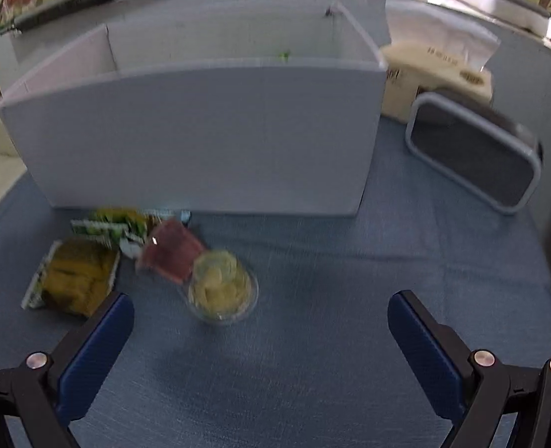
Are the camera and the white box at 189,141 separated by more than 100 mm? yes
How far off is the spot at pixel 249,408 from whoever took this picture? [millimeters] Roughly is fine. I'd estimate 146 mm.
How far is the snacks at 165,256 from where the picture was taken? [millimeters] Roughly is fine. I'd estimate 178 mm.
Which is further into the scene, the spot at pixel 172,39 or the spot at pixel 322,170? The more distant is the spot at pixel 172,39.
